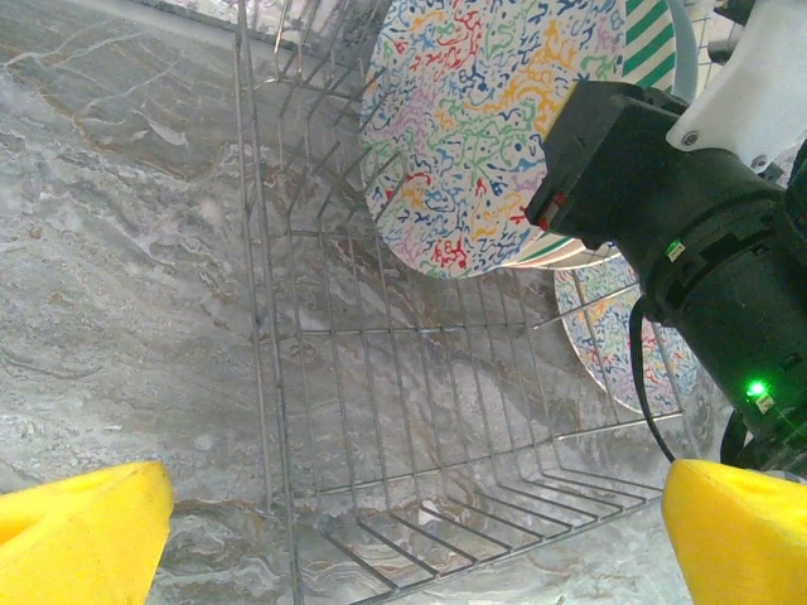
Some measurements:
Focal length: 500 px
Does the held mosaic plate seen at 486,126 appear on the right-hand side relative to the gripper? Yes.
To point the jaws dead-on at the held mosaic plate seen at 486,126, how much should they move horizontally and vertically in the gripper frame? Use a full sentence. To line the gripper up with the held mosaic plate seen at 486,126 in its own frame, it should move 47 millimetres to the right and 36 millimetres up.
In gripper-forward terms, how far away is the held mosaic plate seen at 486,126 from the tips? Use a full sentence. The approach depth from the fingertips to the held mosaic plate seen at 486,126 is about 281 millimetres.
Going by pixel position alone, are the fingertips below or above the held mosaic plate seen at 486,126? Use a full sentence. In the image, the fingertips are below the held mosaic plate seen at 486,126.
